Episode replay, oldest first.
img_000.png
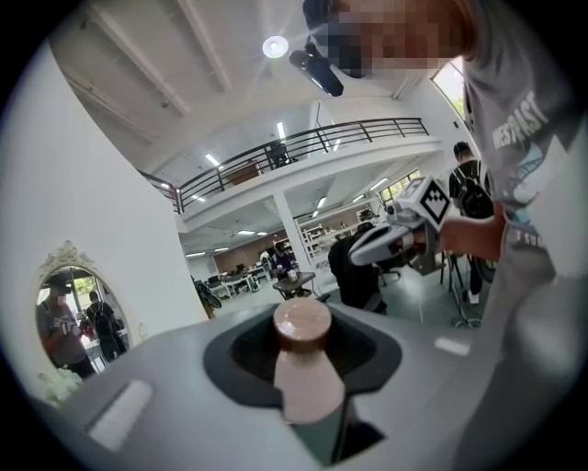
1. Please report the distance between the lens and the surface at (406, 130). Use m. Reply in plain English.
Measured from the camera, the surface at (406, 130) is 2.53 m away.
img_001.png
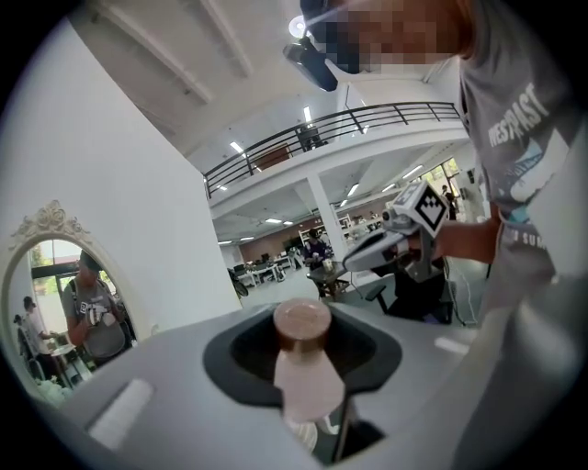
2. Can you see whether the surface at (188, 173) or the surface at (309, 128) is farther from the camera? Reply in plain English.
Between the surface at (188, 173) and the surface at (309, 128), the greater distance from the camera belongs to the surface at (309, 128).
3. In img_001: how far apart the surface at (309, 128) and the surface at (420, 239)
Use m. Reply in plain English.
The distance from the surface at (309, 128) to the surface at (420, 239) is 3.24 m.
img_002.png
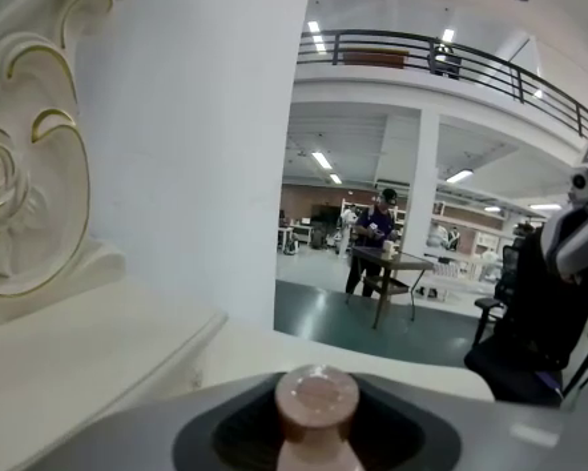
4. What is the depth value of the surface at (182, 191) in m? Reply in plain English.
From where the picture was taken, the surface at (182, 191) is about 0.33 m away.
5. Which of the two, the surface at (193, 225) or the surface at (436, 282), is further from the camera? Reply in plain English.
Looking at the surface at (193, 225) and the surface at (436, 282), the one further back is the surface at (436, 282).
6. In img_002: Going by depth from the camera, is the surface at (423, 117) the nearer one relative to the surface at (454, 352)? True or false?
false
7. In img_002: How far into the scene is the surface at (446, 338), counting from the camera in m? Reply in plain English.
Seen from the camera, the surface at (446, 338) lies at a depth of 1.29 m.
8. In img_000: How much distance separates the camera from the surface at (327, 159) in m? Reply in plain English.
The range from the camera to the surface at (327, 159) is 2.55 m.
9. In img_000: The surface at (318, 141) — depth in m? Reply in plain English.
Judging by eye, the surface at (318, 141) is 2.87 m from the camera.
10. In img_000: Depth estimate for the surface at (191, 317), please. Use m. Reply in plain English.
Measured from the camera, the surface at (191, 317) is 0.84 m away.
